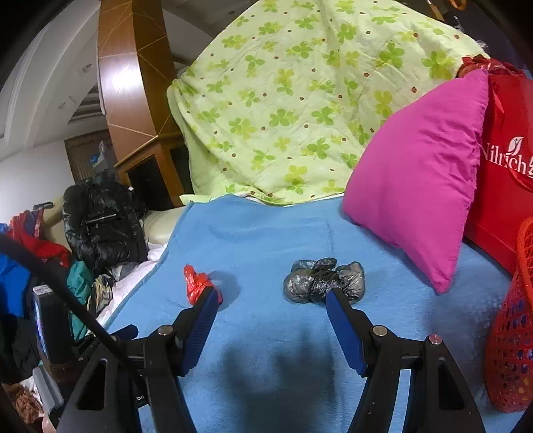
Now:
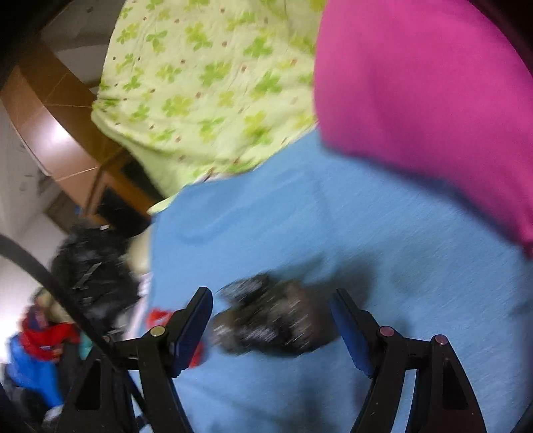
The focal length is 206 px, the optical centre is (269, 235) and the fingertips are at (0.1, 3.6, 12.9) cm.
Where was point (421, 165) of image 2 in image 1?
[391, 238]
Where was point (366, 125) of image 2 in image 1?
[371, 210]
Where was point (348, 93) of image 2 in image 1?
[367, 191]
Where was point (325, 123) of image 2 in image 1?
[348, 199]
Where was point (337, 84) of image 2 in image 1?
[364, 182]
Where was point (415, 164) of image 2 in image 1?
[388, 238]
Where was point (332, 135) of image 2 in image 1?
[349, 207]
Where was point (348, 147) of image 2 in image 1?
[356, 218]
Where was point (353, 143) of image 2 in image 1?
[360, 217]
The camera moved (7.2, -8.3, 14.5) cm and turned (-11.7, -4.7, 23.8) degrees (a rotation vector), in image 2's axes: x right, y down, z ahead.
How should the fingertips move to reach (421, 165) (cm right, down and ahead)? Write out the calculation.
In image 1: (391, 238)
Lens distortion: too large to triangulate
Depth by eye ≈ 14.6 cm
Right of the camera ≈ 14.2 cm
Down from the camera ≈ -6.6 cm
Offset = (right, down, depth) − fingertips = (14.2, -6.6, 14.6) − (0.1, 3.6, 12.9) = (14.1, -10.2, 1.7) cm
Between the fingers? no
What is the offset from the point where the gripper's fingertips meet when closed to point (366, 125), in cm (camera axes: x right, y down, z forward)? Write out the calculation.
In image 1: (371, 210)
Lens distortion: too large to triangulate
Depth by eye ≈ 17.5 cm
Right of the camera ≈ 10.1 cm
Down from the camera ≈ -11.4 cm
Offset = (right, down, depth) − fingertips = (10.1, -11.4, 17.5) − (0.1, 3.6, 12.9) = (10.0, -15.0, 4.6) cm
Between the fingers? no
